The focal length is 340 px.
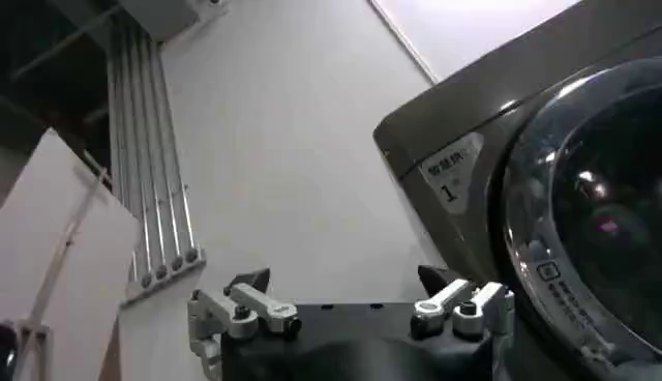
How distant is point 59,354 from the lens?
0.970 m

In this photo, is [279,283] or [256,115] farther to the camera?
[256,115]

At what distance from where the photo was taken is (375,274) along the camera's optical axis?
125.2cm

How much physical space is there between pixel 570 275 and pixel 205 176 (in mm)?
1657

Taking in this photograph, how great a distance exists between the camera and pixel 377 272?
1254 millimetres

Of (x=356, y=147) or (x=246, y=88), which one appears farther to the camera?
(x=246, y=88)

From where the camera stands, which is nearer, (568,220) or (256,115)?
(568,220)

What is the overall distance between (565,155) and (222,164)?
5.090 ft

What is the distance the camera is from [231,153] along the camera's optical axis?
178.0 cm

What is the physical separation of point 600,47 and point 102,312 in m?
1.540

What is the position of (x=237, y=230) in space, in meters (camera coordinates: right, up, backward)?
(-0.419, -0.181, -1.566)

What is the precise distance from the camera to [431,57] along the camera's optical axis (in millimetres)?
1557

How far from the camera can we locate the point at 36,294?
0.928 metres

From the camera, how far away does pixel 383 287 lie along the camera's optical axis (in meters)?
1.225

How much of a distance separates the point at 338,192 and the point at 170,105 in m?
1.375

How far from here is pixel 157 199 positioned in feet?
5.933

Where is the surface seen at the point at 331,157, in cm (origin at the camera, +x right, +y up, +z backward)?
(1.2, 14.8, -153.5)
